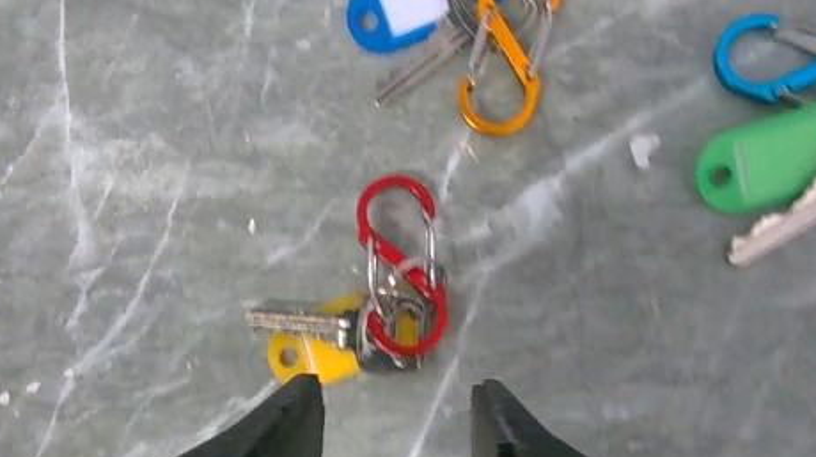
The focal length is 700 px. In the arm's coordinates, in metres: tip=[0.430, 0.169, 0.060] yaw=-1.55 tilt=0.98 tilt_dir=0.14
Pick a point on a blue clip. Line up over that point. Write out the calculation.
Blue clip: at (809, 59)
Going straight down, the gripper lands at: (443, 381)
Error right in the picture ~ 0.100 m
Error up in the picture ~ 0.087 m
Picture right, in the arm's axes = (cos(yaw), sin(yaw)) = (cos(-1.55), sin(-1.55)) = (0.021, -1.000)
Picture up, in the arm's axes = (-sin(yaw), cos(yaw)) = (1.000, 0.021)
Move = error right * picture right + error up * picture up = 0.100 * (0.021, -1.000) + 0.087 * (1.000, 0.021) = (0.089, -0.098) m
Target = tip + move = (0.430, 0.169) + (0.089, -0.098) = (0.519, 0.071) m
Distance to move = sqrt(0.089**2 + (-0.098)**2) = 0.132 m
Lined up already (within 0.02 m)? 0.132 >= 0.02, so no
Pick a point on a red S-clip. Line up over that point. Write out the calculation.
Red S-clip: at (401, 268)
Going straight down, the gripper lands at: (443, 381)
Error right in the picture ~ -0.010 m
Error up in the picture ~ 0.031 m
Picture right, in the arm's axes = (cos(yaw), sin(yaw)) = (cos(-1.55), sin(-1.55)) = (0.021, -1.000)
Picture up, in the arm's axes = (-sin(yaw), cos(yaw)) = (1.000, 0.021)
Move = error right * picture right + error up * picture up = -0.010 * (0.021, -1.000) + 0.031 * (1.000, 0.021) = (0.031, 0.011) m
Target = tip + move = (0.430, 0.169) + (0.031, 0.011) = (0.461, 0.180) m
Distance to move = sqrt(0.031**2 + 0.011**2) = 0.033 m
Lined up already (within 0.02 m)? 0.033 >= 0.02, so no
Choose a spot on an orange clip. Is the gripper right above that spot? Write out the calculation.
Orange clip: at (502, 43)
Going straight down, the gripper lands at: (443, 381)
Error right in the picture ~ 0.018 m
Error up in the picture ~ 0.094 m
Picture right, in the arm's axes = (cos(yaw), sin(yaw)) = (cos(-1.55), sin(-1.55)) = (0.021, -1.000)
Picture up, in the arm's axes = (-sin(yaw), cos(yaw)) = (1.000, 0.021)
Move = error right * picture right + error up * picture up = 0.018 * (0.021, -1.000) + 0.094 * (1.000, 0.021) = (0.094, -0.016) m
Target = tip + move = (0.430, 0.169) + (0.094, -0.016) = (0.524, 0.153) m
Distance to move = sqrt(0.094**2 + (-0.016)**2) = 0.095 m
Lined up (within 0.02 m)? 0.095 >= 0.02, so no
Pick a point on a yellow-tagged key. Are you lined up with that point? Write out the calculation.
Yellow-tagged key: at (307, 353)
Going straight down, the gripper lands at: (443, 381)
Error right in the picture ~ -0.040 m
Error up in the picture ~ 0.008 m
Picture right, in the arm's axes = (cos(yaw), sin(yaw)) = (cos(-1.55), sin(-1.55)) = (0.021, -1.000)
Picture up, in the arm's axes = (-sin(yaw), cos(yaw)) = (1.000, 0.021)
Move = error right * picture right + error up * picture up = -0.040 * (0.021, -1.000) + 0.008 * (1.000, 0.021) = (0.007, 0.040) m
Target = tip + move = (0.430, 0.169) + (0.007, 0.040) = (0.437, 0.209) m
Distance to move = sqrt(0.007**2 + 0.040**2) = 0.041 m
Lined up (within 0.02 m)? 0.041 >= 0.02, so no
